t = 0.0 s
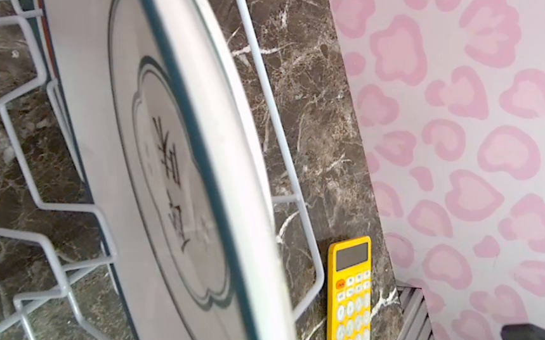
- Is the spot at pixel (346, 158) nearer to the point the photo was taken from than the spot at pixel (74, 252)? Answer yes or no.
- no
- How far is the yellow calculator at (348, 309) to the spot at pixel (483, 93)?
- 301 millimetres
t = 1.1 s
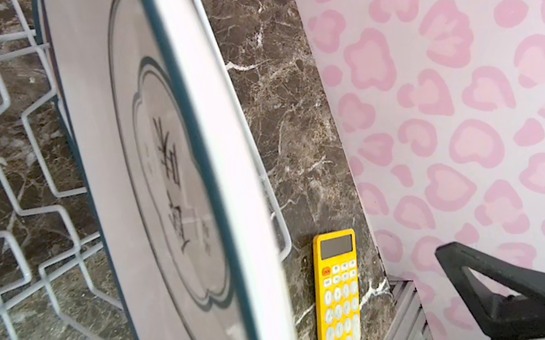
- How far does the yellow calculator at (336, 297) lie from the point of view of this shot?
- 533 millimetres
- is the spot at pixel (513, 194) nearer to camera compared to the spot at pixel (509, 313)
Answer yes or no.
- no
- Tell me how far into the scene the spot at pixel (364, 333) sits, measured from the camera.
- 598 millimetres
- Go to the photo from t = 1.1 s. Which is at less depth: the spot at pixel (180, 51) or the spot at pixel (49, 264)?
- the spot at pixel (180, 51)
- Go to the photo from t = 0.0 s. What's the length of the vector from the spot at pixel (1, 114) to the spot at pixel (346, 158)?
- 378 millimetres
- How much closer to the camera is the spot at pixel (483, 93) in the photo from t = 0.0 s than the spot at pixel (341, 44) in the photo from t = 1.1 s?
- 119 millimetres
